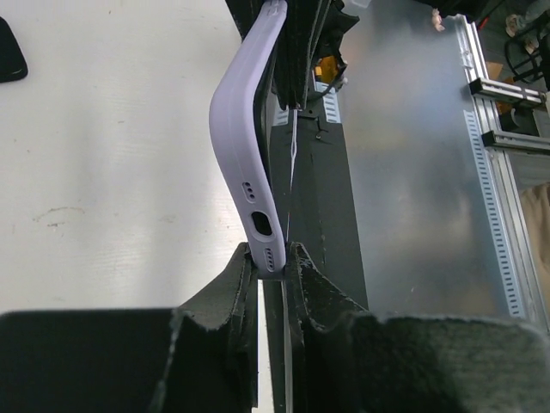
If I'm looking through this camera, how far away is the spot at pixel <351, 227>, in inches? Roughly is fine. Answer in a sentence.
The spot at pixel <351, 227> has a depth from the camera of 20 in.
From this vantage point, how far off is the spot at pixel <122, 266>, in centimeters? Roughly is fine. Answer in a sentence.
The camera is separated from the spot at pixel <122, 266> by 37 cm.
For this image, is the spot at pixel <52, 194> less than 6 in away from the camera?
no
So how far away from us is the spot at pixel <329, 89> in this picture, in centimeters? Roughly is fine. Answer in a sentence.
Along the camera's viewing axis, the spot at pixel <329, 89> is 53 cm out.
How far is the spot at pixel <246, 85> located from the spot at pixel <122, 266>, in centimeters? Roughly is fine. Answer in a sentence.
The actual distance between the spot at pixel <246, 85> and the spot at pixel <122, 266> is close to 34 cm.
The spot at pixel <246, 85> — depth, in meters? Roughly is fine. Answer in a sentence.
The estimated depth of the spot at pixel <246, 85> from the camera is 0.08 m.
